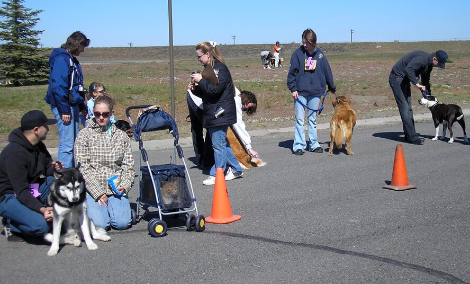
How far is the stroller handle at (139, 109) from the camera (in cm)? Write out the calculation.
Endpoints: (125, 109), (151, 106)
Physical size ≈ 32.6 cm
Size in pixels = √((151 - 125)² + (109 - 106)²) = 26 px
Focal length ≈ 480 px
Distance from the camera = focal length × physical size / size in pixels = 480 × 32.6 / 26 = 601.8 cm
